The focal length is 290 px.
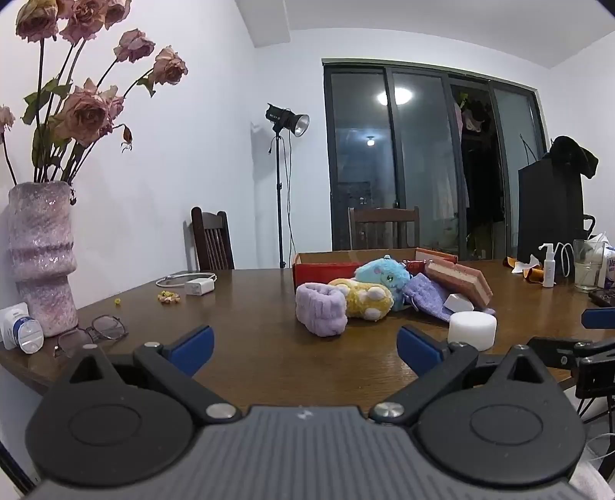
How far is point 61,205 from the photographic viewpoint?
323mm

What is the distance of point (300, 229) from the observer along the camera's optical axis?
223.8 centimetres

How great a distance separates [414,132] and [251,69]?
58.75 inches

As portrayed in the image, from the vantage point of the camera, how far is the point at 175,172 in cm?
94.7

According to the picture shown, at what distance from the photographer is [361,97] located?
2217 mm

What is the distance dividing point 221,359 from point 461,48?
3.138 metres

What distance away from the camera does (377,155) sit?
2.281 meters

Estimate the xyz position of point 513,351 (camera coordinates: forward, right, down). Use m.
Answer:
(0.077, 0.073, 0.033)

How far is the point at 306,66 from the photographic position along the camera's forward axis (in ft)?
6.865

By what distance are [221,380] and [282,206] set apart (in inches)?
78.88

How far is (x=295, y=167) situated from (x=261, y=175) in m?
0.275

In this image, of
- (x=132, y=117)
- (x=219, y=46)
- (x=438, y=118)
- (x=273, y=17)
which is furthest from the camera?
(x=438, y=118)

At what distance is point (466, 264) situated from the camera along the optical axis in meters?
0.850

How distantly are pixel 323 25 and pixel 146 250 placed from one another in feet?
8.152

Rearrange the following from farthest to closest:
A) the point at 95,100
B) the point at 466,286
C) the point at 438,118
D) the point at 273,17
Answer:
the point at 438,118 → the point at 273,17 → the point at 466,286 → the point at 95,100

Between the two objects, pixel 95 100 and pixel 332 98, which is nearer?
pixel 95 100

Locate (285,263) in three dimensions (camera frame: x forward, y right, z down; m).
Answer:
(2.213, -0.157, 0.052)

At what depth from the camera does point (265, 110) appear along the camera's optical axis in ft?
7.038

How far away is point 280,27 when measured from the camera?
183.7 cm

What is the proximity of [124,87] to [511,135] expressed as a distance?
301.3 cm

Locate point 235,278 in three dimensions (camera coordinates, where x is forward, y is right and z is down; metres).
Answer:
(0.793, -0.199, 0.061)

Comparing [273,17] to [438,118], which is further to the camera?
[438,118]

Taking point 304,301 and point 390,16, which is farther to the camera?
point 390,16
